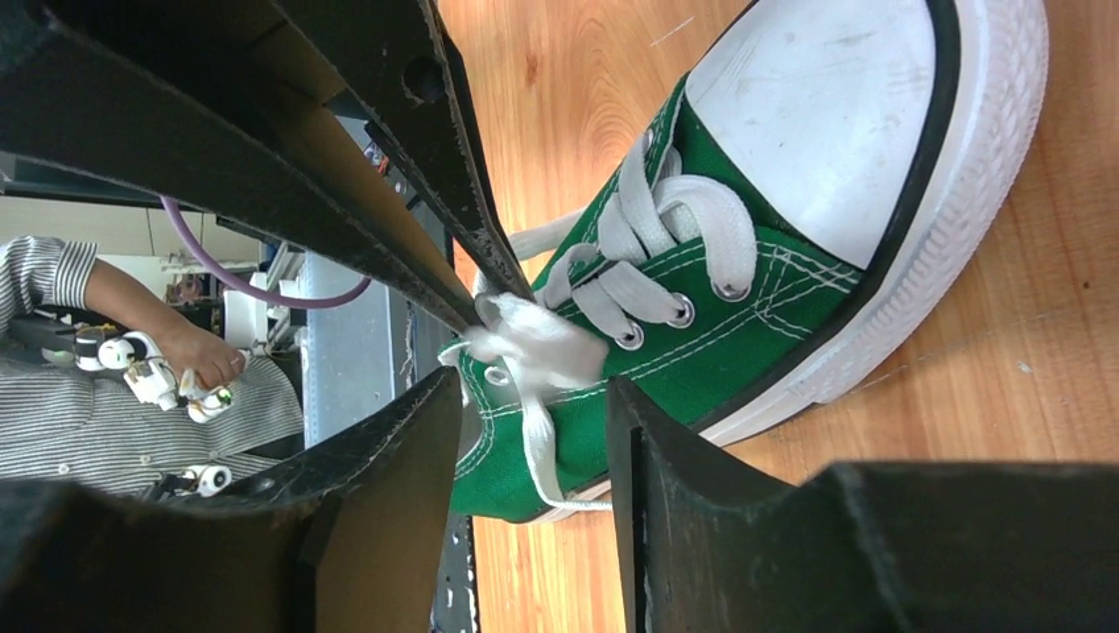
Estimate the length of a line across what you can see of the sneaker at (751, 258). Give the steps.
Actual size ≈ 8.2 cm
Edges: (637, 141), (865, 376)
Apparent size = √((865 - 637)² + (376 - 141)²) = 327 px
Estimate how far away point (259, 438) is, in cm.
91.3
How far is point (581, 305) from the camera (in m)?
0.163
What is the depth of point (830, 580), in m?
0.031
